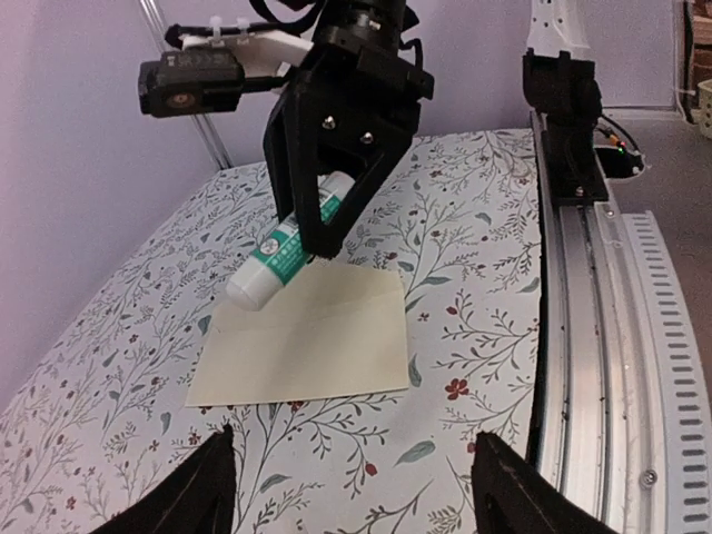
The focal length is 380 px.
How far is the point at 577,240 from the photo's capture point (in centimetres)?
33.4

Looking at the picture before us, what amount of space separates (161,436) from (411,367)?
0.24m

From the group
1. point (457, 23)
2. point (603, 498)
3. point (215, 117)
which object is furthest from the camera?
point (215, 117)

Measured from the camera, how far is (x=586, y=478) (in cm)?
17.8

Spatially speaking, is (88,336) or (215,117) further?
(215,117)

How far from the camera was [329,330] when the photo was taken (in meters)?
0.35

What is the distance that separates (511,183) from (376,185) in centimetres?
32.3

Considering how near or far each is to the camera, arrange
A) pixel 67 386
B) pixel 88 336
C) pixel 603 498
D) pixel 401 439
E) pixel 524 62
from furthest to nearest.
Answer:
pixel 88 336
pixel 67 386
pixel 524 62
pixel 401 439
pixel 603 498

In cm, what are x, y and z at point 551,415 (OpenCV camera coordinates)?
(13.6, 10.5, 22.1)

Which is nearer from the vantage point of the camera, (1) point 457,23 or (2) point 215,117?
(1) point 457,23

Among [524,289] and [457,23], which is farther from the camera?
[457,23]

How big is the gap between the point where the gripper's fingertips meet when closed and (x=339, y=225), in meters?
0.12

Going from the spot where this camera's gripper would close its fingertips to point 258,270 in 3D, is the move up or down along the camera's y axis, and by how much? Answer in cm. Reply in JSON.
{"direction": "up", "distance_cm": 4.8}

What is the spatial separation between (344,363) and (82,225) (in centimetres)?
60.2

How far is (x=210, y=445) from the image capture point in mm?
83

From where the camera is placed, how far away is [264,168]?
0.78m

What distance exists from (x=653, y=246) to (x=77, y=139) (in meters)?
0.90

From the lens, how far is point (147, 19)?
2.220 ft

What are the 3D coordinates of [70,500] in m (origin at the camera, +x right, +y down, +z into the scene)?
(-0.292, 0.246, 0.263)

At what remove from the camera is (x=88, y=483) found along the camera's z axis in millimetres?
277

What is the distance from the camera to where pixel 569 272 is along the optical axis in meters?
0.31

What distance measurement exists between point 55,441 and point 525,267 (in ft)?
1.89

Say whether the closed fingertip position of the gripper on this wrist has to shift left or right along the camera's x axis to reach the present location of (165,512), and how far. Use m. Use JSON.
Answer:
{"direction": "left", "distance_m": 0.036}

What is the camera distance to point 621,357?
0.23m

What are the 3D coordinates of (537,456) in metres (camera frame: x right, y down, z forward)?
(0.121, 0.127, 0.205)

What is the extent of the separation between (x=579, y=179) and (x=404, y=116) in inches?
12.46

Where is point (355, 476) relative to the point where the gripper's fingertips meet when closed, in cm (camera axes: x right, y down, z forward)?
(0.1, 9.7, 14.2)
